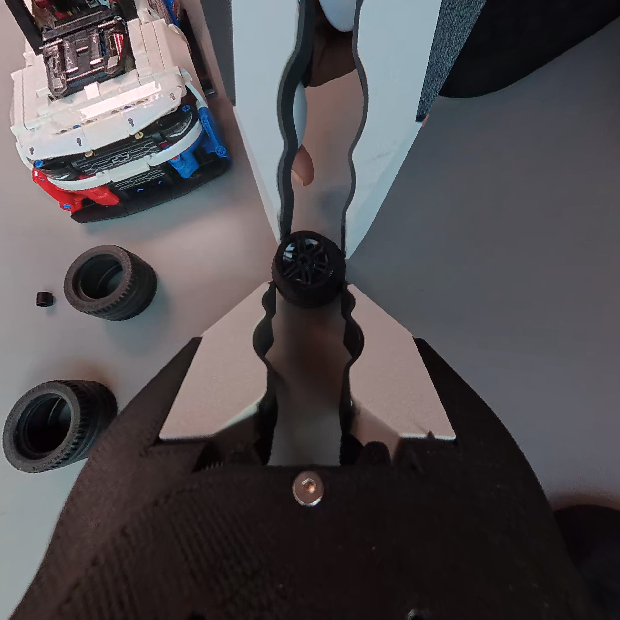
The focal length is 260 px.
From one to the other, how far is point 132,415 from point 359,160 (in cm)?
11.8

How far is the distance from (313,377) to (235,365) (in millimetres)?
70

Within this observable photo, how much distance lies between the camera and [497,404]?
13.1 cm

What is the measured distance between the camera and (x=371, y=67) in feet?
0.298

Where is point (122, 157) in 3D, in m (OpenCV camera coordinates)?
(-0.114, -0.093, 0.158)

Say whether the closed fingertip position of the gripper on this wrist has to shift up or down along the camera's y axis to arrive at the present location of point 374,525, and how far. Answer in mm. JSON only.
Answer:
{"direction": "down", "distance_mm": 52}

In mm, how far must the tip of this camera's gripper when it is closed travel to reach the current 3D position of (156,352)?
101

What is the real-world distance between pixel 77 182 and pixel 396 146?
7.48 inches

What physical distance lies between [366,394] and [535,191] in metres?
0.179

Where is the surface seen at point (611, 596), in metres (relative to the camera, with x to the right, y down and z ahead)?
(0.110, 0.105, 0.095)

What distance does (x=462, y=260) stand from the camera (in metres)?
0.153

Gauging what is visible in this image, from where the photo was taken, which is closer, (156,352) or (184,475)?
(184,475)

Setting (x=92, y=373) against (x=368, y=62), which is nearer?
(x=368, y=62)

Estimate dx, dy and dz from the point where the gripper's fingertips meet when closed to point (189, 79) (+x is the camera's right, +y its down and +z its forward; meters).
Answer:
(-0.074, -0.126, 0.006)

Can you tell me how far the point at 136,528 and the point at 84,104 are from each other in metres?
0.219

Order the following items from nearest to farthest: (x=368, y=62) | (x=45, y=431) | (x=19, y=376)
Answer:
(x=368, y=62), (x=45, y=431), (x=19, y=376)

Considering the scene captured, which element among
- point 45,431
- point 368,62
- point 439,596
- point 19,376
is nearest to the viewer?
point 439,596

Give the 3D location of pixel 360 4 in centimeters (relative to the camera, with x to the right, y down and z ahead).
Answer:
(1.6, -9.9, 8.4)

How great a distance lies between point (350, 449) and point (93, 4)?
1.189ft

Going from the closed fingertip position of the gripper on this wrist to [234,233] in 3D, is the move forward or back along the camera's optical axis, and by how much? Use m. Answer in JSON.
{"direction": "forward", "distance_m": 0.022}

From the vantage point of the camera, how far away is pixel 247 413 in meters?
0.068

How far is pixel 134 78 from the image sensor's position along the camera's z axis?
15.2 centimetres

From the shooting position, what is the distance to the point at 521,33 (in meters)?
0.170

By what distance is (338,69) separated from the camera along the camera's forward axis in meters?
0.145

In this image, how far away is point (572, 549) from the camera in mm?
104

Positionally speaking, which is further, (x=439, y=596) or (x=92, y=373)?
(x=92, y=373)

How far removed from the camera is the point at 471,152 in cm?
17.2
